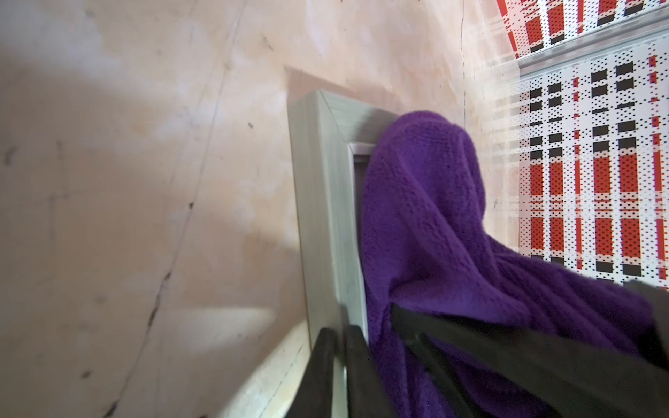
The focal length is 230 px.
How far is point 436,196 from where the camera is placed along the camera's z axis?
0.328 feet

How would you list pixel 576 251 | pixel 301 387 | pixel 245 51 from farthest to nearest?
pixel 576 251 > pixel 245 51 > pixel 301 387

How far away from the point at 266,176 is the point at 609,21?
735mm

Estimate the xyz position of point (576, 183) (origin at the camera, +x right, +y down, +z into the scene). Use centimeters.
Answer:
(51.9, -4.8, 50.5)

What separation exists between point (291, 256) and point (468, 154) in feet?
0.29

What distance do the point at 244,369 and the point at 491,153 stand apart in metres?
0.39

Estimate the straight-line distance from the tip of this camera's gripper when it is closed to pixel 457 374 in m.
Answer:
0.06

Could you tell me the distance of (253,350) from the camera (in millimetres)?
88

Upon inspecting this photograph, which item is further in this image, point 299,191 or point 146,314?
point 299,191

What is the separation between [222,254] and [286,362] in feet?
0.17

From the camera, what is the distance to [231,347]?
0.269 ft

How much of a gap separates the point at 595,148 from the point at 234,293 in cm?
72.0

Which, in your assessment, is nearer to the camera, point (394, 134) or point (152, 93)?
point (152, 93)

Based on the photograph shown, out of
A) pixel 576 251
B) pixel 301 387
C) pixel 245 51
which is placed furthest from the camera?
pixel 576 251

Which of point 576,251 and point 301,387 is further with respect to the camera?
point 576,251

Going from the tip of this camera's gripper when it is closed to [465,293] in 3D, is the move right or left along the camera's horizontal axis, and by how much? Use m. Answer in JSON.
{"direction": "right", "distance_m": 0.047}

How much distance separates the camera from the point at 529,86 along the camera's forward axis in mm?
562

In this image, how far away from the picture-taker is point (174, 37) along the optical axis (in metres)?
0.07

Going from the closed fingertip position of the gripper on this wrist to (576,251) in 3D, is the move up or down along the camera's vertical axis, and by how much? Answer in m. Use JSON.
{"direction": "down", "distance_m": 0.039}

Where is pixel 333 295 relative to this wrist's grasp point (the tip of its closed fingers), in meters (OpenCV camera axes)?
(-0.001, -0.017, -0.002)

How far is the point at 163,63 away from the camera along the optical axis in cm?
6.8

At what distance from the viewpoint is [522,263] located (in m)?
0.10

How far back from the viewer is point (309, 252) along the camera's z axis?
0.10 meters

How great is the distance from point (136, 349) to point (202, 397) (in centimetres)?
2.7

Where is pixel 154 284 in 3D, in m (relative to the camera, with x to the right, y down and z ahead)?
(-0.052, 0.021, 0.067)

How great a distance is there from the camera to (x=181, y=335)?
0.233ft

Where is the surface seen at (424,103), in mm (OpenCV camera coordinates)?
(70, -77, 188)
